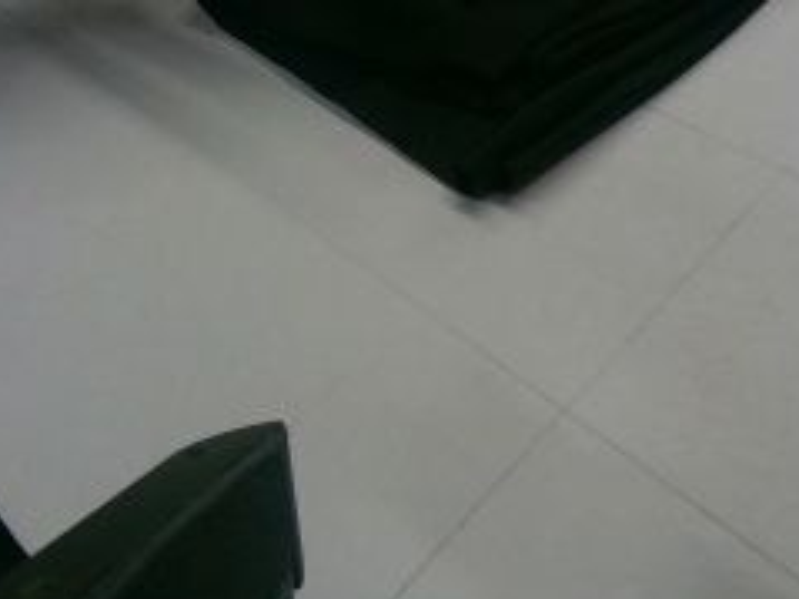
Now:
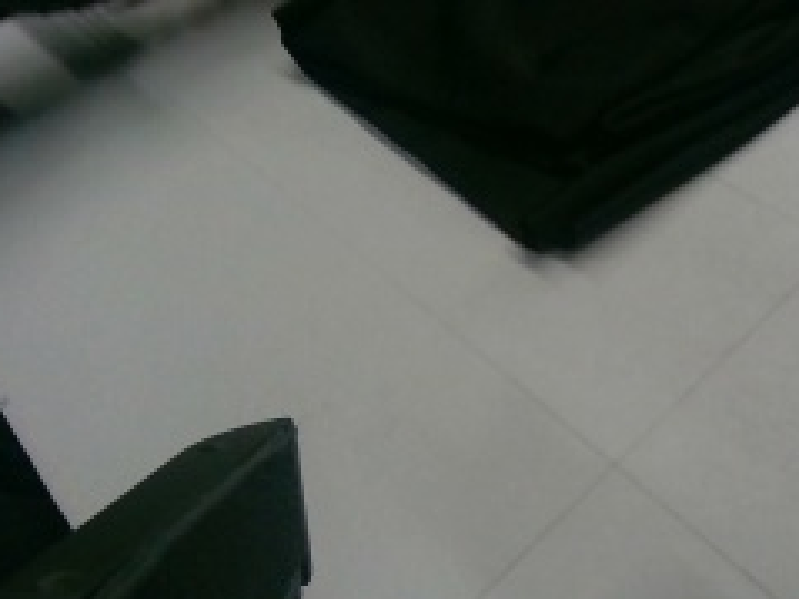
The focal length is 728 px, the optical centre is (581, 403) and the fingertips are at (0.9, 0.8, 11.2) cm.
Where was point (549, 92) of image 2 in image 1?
[475, 28]
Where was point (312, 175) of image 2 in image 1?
[231, 131]
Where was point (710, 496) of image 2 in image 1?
[664, 436]
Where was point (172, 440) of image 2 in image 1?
[102, 418]
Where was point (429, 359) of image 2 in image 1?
[367, 316]
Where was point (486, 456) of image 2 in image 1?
[432, 412]
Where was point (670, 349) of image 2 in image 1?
[615, 289]
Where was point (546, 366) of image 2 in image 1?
[489, 315]
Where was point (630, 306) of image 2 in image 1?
[572, 247]
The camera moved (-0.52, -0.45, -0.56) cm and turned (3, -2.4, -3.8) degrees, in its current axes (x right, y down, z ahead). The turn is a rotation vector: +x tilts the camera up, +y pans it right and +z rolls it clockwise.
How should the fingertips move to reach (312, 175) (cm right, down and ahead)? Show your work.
Match in image 1: (231, 131)
Lens distortion: small
With the camera's turn undone = (231, 131) rotated by (-3, 2.4, 3.8) degrees = (291, 158)
Parallax in x = 291 − 312 = -21 px
Pixels from centre = 291 − 581 = -290 px
Depth = (focal length × move right − pixels from centre × move ahead) / parallax = (728 × (-0.52) − (-290) × (-0.56)) / (-21) = (-378.56 − 162.4) / (-21) = -540.96 / (-21) = 25.8 cm
Right of the camera = (x − centre x) × depth / focal length = (312 − 581) × 25.8 / 728 = -9.5 cm
Down from the camera = (y − centre y) × depth / focal length = (175 − 403) × 25.8 / 728 = -8.1 cm
From the fingertips = (right, down, depth) − fingertips = (-9.5, -8.1, 25.8) − (0.9, 0.8, 11.2) = (-10.4, -8.9, 14.6) cm
Between the fingers? no
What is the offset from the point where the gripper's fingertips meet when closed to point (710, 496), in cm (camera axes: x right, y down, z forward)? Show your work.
Match in image 1: (664, 436)
Lens distortion: small
With the camera's turn undone = (664, 436) rotated by (-3, 2.4, 3.8) degrees = (692, 481)
Parallax in x = 692 − 710 = -18 px
Pixels from centre = 692 − 581 = 111 px
Depth = (focal length × move right − pixels from centre × move ahead) / parallax = (728 × (-0.52) − 111 × (-0.56)) / (-18) = (-378.56 − (-62.16)) / (-18) = -316.4 / (-18) = 17.6 cm
Right of the camera = (x − centre x) × depth / focal length = (710 − 581) × 17.6 / 728 = 3.1 cm
Down from the camera = (y − centre y) × depth / focal length = (496 − 403) × 17.6 / 728 = 2.2 cm
From the fingertips = (right, down, depth) − fingertips = (3.1, 2.2, 17.6) − (0.9, 0.8, 11.2) = (2.2, 1.4, 6.4) cm
Between the fingers? no
